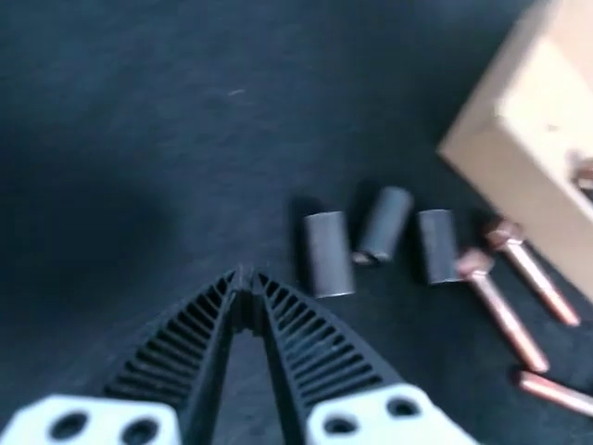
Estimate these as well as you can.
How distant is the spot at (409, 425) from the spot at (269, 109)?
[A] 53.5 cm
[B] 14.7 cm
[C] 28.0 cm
B
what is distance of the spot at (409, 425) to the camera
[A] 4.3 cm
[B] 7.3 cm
B
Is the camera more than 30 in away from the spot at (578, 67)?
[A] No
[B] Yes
A
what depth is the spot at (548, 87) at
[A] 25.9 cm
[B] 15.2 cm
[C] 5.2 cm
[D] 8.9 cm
A
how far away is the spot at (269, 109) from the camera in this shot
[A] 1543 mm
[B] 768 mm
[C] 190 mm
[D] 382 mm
C
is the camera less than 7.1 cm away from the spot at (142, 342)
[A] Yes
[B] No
B
